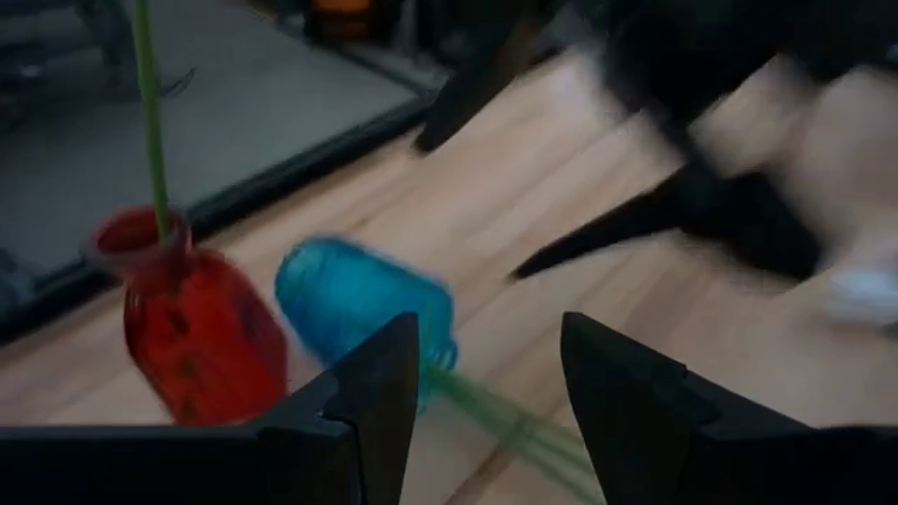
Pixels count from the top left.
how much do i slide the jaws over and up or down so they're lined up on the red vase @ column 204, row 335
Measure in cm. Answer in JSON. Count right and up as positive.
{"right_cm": -11.4, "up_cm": -4.1}
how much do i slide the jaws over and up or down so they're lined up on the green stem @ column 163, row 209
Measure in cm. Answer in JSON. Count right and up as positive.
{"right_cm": -12.0, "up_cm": 1.4}
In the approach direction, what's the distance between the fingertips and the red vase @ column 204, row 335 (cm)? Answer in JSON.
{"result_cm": 7.0}
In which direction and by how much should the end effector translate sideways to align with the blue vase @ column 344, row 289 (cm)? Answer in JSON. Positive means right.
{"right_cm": -6.0}
